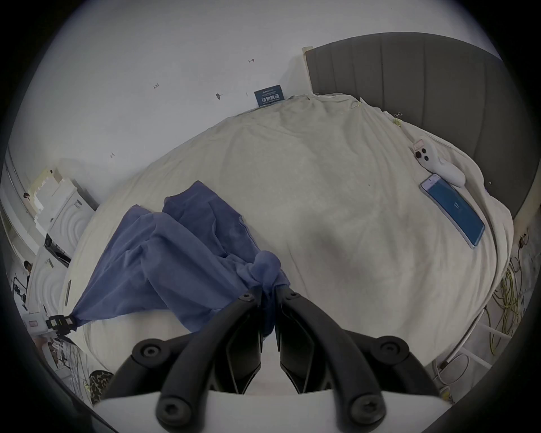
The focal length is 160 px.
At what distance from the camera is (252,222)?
256 mm

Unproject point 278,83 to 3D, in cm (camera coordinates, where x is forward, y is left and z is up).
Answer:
(80.3, -5.0, 86.5)

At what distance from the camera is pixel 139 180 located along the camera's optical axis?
2.238 feet

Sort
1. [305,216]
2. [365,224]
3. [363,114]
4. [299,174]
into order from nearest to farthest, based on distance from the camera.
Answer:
[365,224]
[305,216]
[299,174]
[363,114]

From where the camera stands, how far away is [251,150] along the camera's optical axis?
0.408 meters

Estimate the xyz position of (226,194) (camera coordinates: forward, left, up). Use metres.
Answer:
(0.320, 0.090, 0.047)

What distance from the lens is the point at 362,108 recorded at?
1.274 feet

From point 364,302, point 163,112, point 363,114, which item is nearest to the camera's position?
point 364,302

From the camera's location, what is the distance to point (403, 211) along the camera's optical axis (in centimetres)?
18.4

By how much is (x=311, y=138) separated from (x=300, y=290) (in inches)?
13.28

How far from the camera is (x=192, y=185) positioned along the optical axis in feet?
1.187

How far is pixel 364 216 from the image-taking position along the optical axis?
20.3 centimetres

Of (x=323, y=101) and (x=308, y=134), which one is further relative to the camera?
(x=323, y=101)

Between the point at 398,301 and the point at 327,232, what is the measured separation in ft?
0.425

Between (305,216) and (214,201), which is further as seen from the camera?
(214,201)

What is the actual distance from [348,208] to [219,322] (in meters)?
0.219

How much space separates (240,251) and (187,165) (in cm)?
44.3

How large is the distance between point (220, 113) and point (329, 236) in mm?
1057

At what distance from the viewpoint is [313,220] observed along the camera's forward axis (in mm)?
226

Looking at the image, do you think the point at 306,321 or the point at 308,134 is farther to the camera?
the point at 308,134

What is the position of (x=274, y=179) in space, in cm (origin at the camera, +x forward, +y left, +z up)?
(30.5, -0.6, 7.4)

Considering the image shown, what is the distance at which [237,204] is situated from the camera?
0.292 metres

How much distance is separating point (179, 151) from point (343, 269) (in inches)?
35.30
